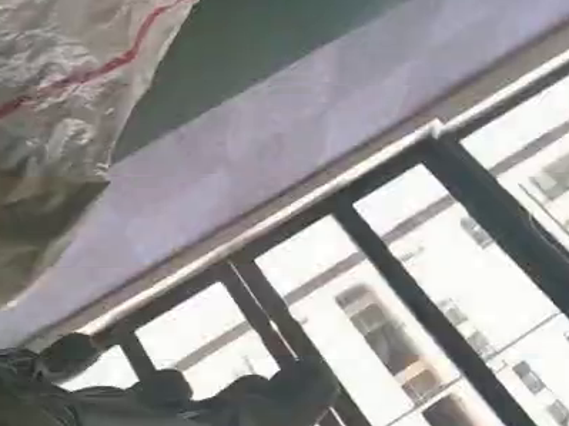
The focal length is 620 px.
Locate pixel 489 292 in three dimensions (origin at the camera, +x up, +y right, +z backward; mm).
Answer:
(-402, 999, -3313)

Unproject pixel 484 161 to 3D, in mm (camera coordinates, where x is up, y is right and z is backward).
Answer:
(268, 1021, -3499)

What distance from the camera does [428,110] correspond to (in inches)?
132.15

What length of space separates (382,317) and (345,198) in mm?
649

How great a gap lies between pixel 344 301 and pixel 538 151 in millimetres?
1296

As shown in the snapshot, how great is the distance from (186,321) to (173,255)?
39.5cm

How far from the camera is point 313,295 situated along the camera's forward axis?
3.303 meters

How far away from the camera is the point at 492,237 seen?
3.402 metres

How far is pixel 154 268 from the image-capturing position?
2.904 meters

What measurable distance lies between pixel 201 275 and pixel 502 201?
1.561m

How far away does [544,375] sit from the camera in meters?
3.142

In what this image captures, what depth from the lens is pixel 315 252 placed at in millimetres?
3379

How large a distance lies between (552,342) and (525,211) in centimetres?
64.7

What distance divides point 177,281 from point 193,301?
0.190 meters

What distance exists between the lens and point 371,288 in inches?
131.08

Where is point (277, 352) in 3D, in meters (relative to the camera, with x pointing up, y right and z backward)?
(-0.697, -0.046, -3.110)

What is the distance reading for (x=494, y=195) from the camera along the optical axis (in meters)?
3.378

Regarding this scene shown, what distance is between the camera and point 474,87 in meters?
3.411
